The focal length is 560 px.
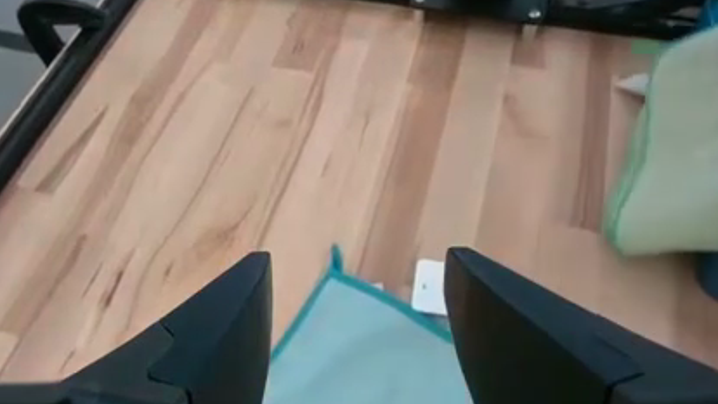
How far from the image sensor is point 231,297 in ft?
0.270

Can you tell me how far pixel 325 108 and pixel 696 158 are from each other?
285 mm

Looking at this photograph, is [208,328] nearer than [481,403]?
Yes

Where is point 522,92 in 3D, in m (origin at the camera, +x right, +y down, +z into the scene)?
(0.145, -0.098, 0.513)

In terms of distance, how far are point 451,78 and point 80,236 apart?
13.92 inches

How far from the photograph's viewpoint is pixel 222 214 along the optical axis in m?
0.454

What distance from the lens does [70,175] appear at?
1.563 feet

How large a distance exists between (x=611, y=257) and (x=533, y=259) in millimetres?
55

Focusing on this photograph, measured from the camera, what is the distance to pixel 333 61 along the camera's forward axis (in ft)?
1.768

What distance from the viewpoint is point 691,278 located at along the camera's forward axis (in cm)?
42.0

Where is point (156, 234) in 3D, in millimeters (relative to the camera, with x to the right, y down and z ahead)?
(-165, 27, 445)

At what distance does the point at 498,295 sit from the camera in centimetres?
8.6

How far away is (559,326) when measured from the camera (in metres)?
0.076

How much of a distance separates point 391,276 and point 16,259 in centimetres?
30.4

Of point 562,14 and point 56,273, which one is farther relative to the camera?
point 562,14

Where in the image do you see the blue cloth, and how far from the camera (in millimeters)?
[359,380], 385 millimeters

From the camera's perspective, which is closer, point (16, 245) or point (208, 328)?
point (208, 328)

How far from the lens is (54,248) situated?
1.444 ft
